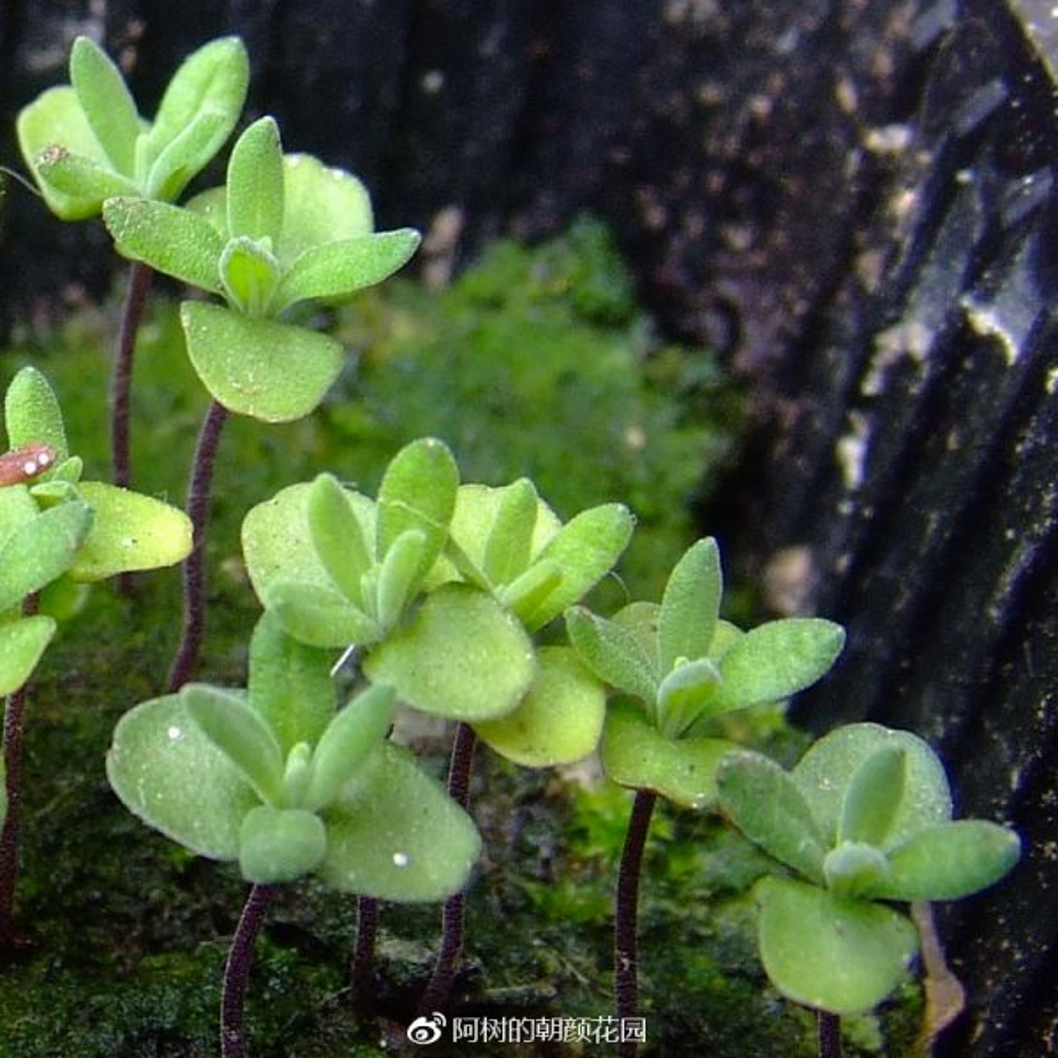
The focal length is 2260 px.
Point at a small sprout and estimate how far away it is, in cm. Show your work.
Location: (856, 857)
Endpoints: (824, 1009), (880, 727)
Span in pixels = √((880 - 824)² + (1009 - 727)²) = 288 px
True span ≈ 1.4 cm
Distance from the camera = focal length × true span / span in pixels = 2260 × 1.4 / 288 = 11.0 cm
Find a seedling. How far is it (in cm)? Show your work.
Location: (258, 283)
Endpoints: (178, 685), (274, 124)
Span in pixels = √((274 - 178)² + (685 - 124)²) = 569 px
True span ≈ 3.1 cm
Distance from the camera = focal length × true span / span in pixels = 2260 × 3.1 / 569 = 12.3 cm
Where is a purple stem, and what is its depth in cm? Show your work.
Location: (126, 381)
Endpoints: (119, 589), (133, 261)
Span in pixels = √((133 - 119)² + (589 - 261)²) = 328 px
True span ≈ 2.1 cm
Distance from the camera = focal length × true span / span in pixels = 2260 × 2.1 / 328 = 14.5 cm
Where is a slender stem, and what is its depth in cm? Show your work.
Location: (200, 545)
Endpoints: (175, 690), (214, 401)
Span in pixels = √((214 - 175)² + (690 - 401)²) = 292 px
True span ≈ 1.8 cm
Distance from the camera = focal length × true span / span in pixels = 2260 × 1.8 / 292 = 13.9 cm
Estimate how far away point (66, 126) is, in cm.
14.0
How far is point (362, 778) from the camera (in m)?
0.113
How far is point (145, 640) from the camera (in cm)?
15.3
